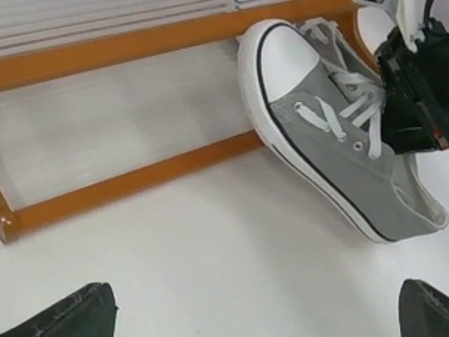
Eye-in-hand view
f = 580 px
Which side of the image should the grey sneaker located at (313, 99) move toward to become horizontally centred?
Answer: Left
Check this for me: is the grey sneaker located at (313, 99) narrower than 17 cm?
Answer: Yep
